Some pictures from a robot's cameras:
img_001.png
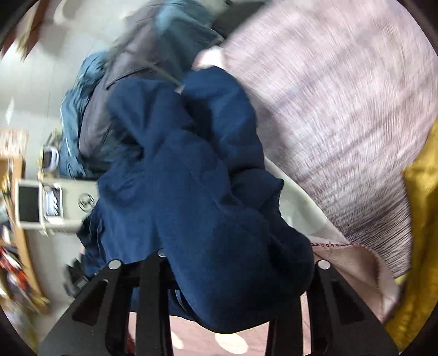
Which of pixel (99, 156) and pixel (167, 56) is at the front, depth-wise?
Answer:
pixel (167, 56)
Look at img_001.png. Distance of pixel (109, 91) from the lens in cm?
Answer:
52.2
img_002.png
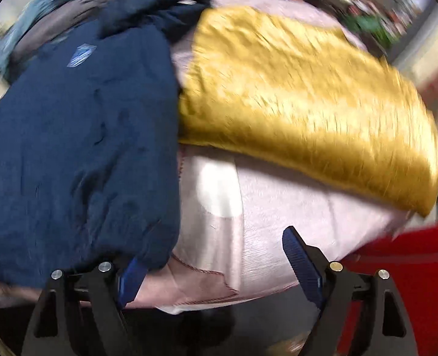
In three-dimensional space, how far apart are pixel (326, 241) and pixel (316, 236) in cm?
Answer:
2.5
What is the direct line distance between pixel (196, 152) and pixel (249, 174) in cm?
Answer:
8.2
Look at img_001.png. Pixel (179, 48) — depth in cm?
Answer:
44.6
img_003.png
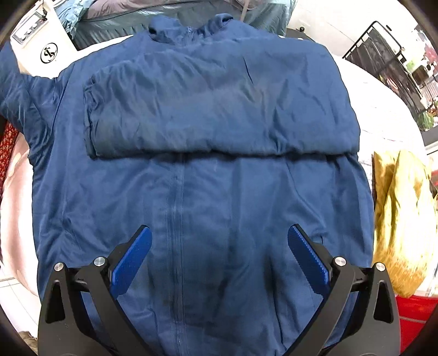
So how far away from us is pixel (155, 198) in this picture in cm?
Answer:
19.0
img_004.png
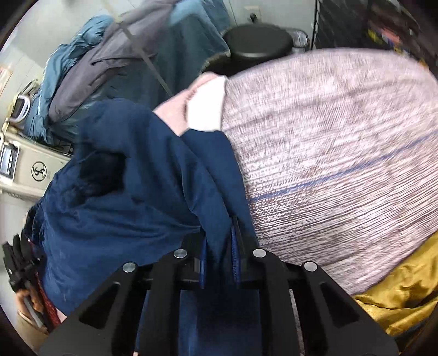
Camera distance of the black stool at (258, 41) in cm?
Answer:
53.5
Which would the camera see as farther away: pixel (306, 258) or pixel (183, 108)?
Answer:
pixel (183, 108)
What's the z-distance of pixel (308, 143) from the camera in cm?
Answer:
15.0
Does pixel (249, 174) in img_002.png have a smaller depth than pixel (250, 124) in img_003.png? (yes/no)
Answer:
No.
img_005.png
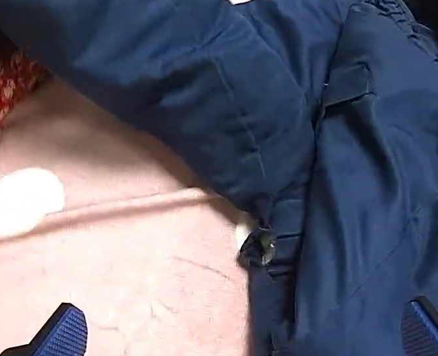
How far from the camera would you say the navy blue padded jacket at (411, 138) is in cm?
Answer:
24.3
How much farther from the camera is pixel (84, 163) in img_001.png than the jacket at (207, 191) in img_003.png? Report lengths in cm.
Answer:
88.1
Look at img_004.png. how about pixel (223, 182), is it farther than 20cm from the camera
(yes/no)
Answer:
No.
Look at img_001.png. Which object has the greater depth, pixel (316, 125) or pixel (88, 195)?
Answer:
pixel (88, 195)
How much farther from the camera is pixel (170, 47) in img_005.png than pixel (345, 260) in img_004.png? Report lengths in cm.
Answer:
11.3
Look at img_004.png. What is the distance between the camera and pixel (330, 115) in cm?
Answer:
13.7
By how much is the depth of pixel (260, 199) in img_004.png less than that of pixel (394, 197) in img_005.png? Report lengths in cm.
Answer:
5.7
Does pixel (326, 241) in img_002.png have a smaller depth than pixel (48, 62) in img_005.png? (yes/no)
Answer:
No.
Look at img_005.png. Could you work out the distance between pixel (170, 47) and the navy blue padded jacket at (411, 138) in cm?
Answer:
16.2
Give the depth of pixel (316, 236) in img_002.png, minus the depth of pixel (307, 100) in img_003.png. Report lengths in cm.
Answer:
4.8
